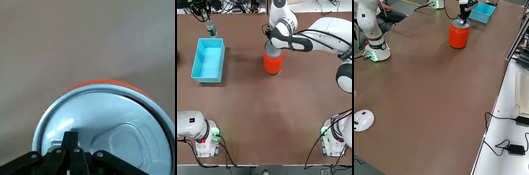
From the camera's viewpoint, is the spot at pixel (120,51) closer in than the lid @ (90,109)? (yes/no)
no
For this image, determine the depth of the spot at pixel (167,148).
14.3 cm
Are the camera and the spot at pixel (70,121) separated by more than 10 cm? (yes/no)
yes
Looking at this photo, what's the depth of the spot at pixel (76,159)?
9.6 cm
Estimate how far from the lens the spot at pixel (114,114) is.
15.1 cm
